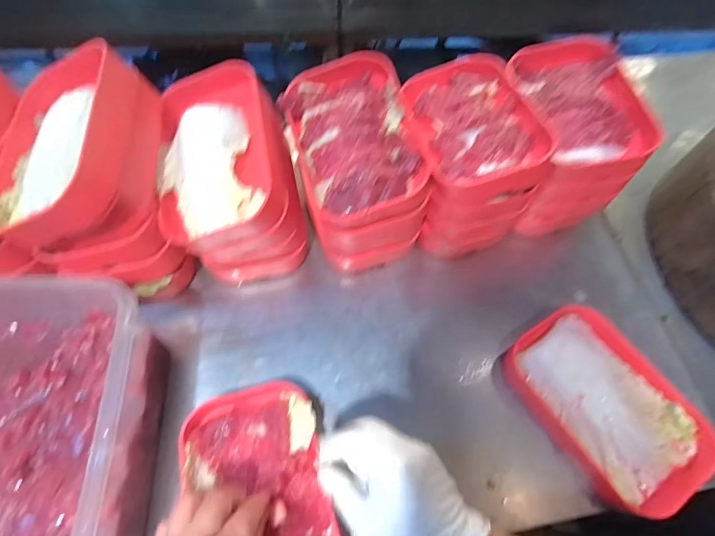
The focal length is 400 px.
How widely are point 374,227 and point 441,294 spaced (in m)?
0.13

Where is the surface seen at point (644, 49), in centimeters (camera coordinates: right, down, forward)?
(130.6, -99.3, 183.7)

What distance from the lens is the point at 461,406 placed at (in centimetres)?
42.8

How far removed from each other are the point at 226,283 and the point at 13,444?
23.6 centimetres

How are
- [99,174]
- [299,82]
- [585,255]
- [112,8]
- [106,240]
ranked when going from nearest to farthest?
[99,174]
[106,240]
[299,82]
[585,255]
[112,8]

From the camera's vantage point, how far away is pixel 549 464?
401mm

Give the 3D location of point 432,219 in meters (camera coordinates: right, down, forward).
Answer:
(0.086, -0.056, 0.465)

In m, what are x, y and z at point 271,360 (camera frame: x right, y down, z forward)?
(-0.095, 0.102, 0.443)

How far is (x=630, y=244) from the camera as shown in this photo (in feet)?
1.77

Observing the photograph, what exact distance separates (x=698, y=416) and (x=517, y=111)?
35.4 cm

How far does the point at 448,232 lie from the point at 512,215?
76 mm

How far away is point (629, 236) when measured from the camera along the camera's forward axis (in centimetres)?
54.5

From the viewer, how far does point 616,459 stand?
1.262 feet

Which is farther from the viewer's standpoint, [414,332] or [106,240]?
[414,332]

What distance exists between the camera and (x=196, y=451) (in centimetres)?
37.2

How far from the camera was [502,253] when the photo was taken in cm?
53.8

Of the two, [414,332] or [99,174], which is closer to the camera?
[99,174]

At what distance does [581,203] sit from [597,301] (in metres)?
0.12

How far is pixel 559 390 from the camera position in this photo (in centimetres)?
41.1

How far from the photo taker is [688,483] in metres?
0.37

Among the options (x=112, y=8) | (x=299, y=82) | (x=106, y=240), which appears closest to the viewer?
(x=106, y=240)

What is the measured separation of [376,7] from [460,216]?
5.141ft

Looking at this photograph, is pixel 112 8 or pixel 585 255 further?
pixel 112 8
